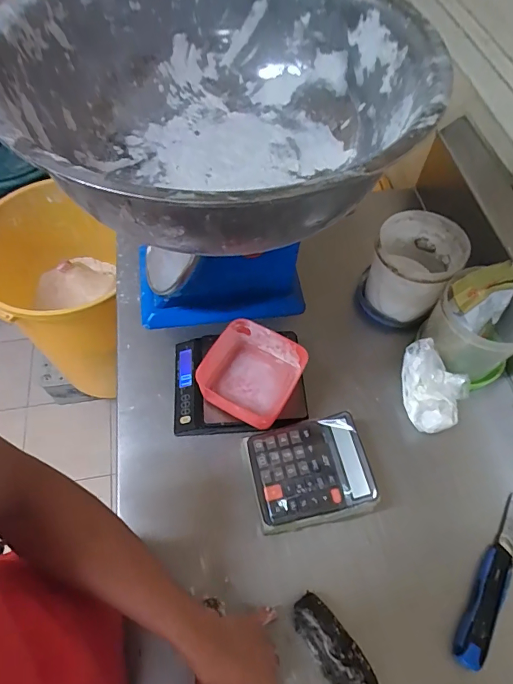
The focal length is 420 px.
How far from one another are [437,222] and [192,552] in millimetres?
629

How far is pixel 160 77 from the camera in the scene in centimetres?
59.7

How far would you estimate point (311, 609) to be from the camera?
1.597 ft

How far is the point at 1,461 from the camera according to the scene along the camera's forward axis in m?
0.340

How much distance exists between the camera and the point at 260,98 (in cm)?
60.2

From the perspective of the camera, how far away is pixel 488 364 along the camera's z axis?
25.02 inches

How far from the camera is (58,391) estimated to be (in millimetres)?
1437

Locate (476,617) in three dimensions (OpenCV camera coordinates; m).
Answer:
(0.270, 0.340, 0.506)

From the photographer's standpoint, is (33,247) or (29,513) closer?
(29,513)

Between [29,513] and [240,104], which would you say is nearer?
[29,513]

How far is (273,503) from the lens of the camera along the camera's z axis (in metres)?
0.537

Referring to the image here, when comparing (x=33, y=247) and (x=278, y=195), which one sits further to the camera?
(x=33, y=247)

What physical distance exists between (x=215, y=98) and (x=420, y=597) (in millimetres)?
715

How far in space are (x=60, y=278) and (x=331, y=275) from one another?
77.8 cm

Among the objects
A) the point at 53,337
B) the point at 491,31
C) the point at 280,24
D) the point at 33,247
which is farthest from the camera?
the point at 33,247

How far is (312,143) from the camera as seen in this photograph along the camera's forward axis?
55.5cm

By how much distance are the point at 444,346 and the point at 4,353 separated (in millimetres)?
1723

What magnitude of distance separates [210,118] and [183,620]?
0.599 m

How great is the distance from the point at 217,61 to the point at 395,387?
1.789 ft

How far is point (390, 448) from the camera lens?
2.114ft

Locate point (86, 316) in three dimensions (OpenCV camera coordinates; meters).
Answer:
(-0.389, -0.057, 0.954)

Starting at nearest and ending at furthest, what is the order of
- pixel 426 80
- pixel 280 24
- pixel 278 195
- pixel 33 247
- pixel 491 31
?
pixel 278 195 → pixel 426 80 → pixel 280 24 → pixel 491 31 → pixel 33 247

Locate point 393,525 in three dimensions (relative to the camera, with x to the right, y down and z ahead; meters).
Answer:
(0.187, 0.253, 0.568)
